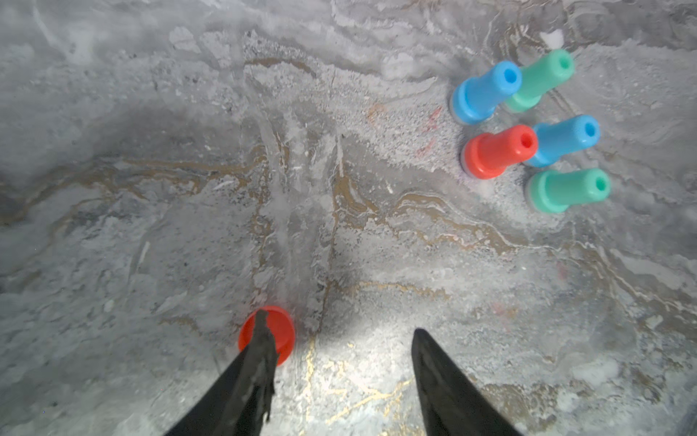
After mirroring the image left-to-right, which would appear higher, the red stamp near x=497, y=150 or the red cap near x=282, y=332? Answer: the red stamp
To slide the red cap near x=282, y=332 horizontally in the image until it touches the red stamp near x=497, y=150, which way does the red cap near x=282, y=332 move, left or right? Answer: right
If your gaze crosses the photo side to side and lands on the red cap near x=282, y=332 later than the red stamp near x=497, y=150, which edge is it heading toward, right or left? Answer: left
Suppose the image is mirrored top-to-bottom; is the red stamp near x=497, y=150 then positioned higher in it than the red cap near x=282, y=332? Answer: no
